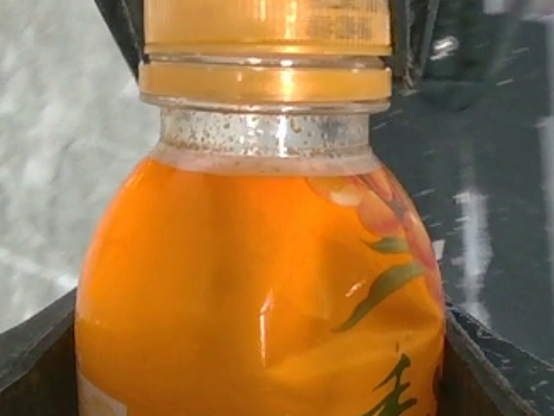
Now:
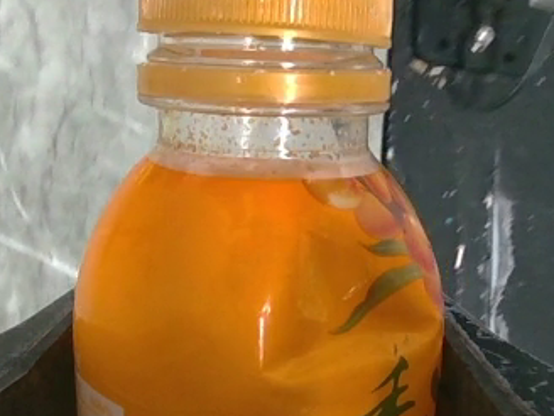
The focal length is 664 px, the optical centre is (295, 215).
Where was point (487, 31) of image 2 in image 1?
[448, 40]
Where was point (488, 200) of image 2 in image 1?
[461, 196]
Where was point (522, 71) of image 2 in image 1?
[485, 75]
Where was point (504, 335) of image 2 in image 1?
[488, 323]
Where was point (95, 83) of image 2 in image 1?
[91, 118]
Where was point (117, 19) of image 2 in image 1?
[108, 61]
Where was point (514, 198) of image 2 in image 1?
[487, 192]
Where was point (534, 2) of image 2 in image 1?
[489, 10]
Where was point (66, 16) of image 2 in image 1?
[63, 61]
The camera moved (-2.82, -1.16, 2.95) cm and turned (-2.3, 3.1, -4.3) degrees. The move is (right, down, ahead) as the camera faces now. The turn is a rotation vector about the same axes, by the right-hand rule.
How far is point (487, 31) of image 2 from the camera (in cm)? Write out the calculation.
Match in image 1: (448, 40)
Lens distortion: small
With the camera's turn undone = (448, 40) rotated by (2.3, -3.1, 4.3) degrees = (426, 24)
Shift in x = 426 − 487 = -61 px
Pixels from centre = 426 − 295 = 131 px
Depth = (focal length × move right − pixels from centre × move ahead) ÷ shift = (664 × (-2.82) − 131 × 2.95) ÷ (-61) = (-1872.48 − 386.45) ÷ (-61) = -2258.93 ÷ (-61) = 37.0 cm
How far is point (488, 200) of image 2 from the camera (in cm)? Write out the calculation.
Match in image 1: (461, 196)
Lens distortion: small
With the camera's turn undone = (461, 196) rotated by (2.3, -3.1, 4.3) degrees = (425, 181)
Shift in x = 425 − 488 = -63 px
Pixels from centre = 425 − 295 = 130 px
Depth = (focal length × move right − pixels from centre × move ahead) ÷ shift = (664 × (-2.82) − 130 × 2.95) ÷ (-63) = (-1872.48 − 383.5) ÷ (-63) = -2255.98 ÷ (-63) = 35.8 cm
